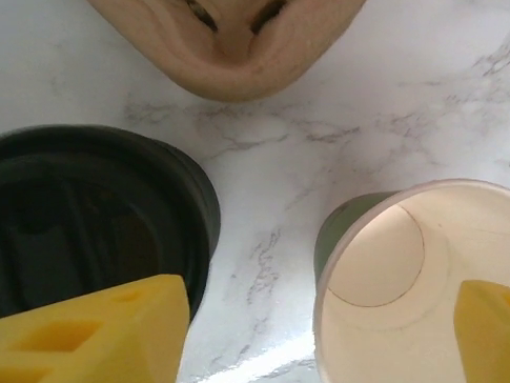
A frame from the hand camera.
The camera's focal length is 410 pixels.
Centering the claw on the black lid at pixel (94, 208) means moving it 6.7 centimeters left and 0.4 centimeters up.
Looking through the camera, the black lid at pixel (94, 208) is about 12.0 centimeters away.
